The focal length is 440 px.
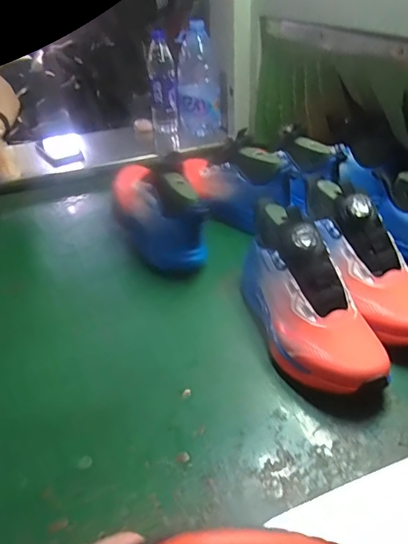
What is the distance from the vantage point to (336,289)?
1.614ft

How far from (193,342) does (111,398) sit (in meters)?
0.128

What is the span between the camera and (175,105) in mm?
1128

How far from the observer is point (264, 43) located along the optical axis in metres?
0.942

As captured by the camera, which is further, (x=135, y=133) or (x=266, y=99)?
(x=135, y=133)

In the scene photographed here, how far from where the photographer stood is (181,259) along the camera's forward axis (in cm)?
65.6

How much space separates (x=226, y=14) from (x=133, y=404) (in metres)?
0.890

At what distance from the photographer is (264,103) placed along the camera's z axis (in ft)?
3.297

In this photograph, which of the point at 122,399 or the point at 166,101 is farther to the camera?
the point at 166,101

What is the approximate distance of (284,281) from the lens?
51.3 centimetres

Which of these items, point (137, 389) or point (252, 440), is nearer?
point (252, 440)

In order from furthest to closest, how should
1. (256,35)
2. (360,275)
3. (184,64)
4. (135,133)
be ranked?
1. (135,133)
2. (184,64)
3. (256,35)
4. (360,275)

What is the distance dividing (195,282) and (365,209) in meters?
0.274

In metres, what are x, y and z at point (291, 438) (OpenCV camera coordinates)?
(0.087, 0.165, 0.433)

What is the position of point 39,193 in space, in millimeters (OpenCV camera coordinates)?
(-350, -166, 931)

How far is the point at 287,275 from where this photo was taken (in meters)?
0.510

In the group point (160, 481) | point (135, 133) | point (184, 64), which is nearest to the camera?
point (160, 481)

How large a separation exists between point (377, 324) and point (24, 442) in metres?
0.411

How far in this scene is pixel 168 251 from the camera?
0.660 metres

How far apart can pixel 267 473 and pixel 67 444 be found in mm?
201

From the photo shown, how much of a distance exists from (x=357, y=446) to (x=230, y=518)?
14.2 centimetres

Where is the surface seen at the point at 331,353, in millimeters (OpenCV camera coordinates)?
(132, 84, 453)

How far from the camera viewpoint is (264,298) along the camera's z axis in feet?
1.811
